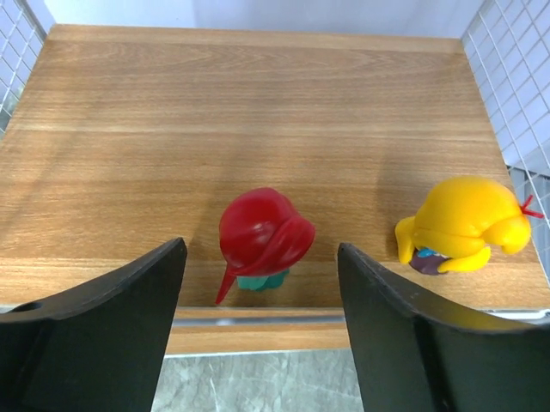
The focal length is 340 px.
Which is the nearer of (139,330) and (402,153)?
(139,330)

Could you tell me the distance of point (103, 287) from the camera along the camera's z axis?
0.296 ft

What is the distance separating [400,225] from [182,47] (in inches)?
7.07

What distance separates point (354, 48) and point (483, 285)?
0.170 metres

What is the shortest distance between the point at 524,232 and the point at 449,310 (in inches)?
2.62

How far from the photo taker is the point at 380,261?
0.165 metres

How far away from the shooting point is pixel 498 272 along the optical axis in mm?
165

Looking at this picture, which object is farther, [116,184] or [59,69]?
[59,69]

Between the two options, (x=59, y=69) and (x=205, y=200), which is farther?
(x=59, y=69)

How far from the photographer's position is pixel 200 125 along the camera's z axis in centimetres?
19.6

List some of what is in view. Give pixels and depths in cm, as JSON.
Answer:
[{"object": "yellow toy", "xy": [463, 221], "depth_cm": 12.3}, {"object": "red toy", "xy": [261, 233], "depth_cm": 11.9}]

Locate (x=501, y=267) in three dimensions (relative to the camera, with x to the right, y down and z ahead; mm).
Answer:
(114, 30, 166)

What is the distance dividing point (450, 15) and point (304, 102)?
0.264 meters

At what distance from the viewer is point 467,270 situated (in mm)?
152

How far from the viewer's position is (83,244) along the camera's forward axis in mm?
163

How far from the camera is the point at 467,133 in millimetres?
202

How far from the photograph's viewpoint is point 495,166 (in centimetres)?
19.3

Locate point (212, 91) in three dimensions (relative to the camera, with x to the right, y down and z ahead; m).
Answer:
(-0.038, -0.073, 0.208)
